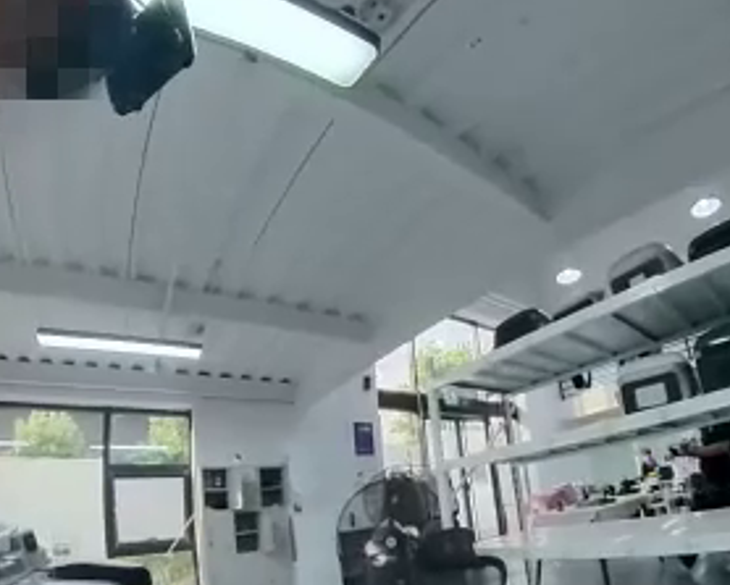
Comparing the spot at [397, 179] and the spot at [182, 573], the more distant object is the spot at [182, 573].
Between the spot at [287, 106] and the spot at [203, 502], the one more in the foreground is the spot at [287, 106].
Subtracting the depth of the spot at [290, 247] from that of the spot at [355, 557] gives 142 cm.
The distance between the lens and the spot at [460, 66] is 164 cm.
